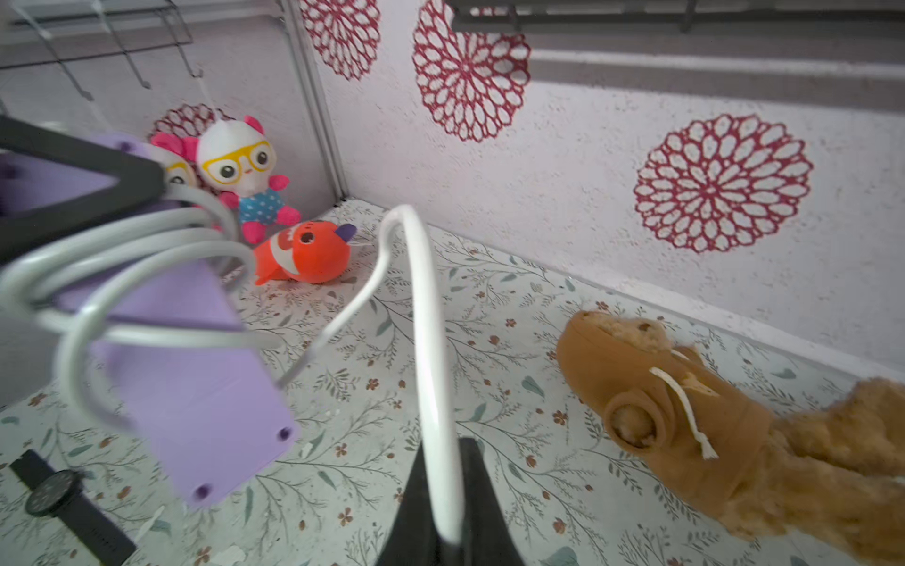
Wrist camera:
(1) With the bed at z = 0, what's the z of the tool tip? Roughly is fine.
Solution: To bring its tips level with the bed, the hand must descend 269 millimetres.
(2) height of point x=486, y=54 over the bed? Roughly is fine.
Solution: Relative to the bed, the height of point x=486, y=54 is 293 millimetres.
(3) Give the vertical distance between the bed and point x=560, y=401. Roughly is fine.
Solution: Point x=560, y=401 is 0 millimetres above the bed.
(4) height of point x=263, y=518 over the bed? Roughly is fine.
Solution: Point x=263, y=518 is 0 millimetres above the bed.
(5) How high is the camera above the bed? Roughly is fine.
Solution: The camera is 369 millimetres above the bed.
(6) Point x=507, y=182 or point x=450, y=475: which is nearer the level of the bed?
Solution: Of point x=507, y=182 and point x=450, y=475, point x=507, y=182 is lower.
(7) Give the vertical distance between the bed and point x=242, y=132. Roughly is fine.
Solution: Point x=242, y=132 is 209 millimetres above the bed.
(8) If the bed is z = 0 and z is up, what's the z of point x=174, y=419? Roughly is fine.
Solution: Point x=174, y=419 is 246 millimetres above the bed.
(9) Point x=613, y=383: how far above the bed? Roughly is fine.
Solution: Relative to the bed, the height of point x=613, y=383 is 62 millimetres.
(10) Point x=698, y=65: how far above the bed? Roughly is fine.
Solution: Point x=698, y=65 is 292 millimetres above the bed.
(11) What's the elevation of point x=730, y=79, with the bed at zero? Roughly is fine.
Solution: Measured up from the bed, point x=730, y=79 is at 281 millimetres.
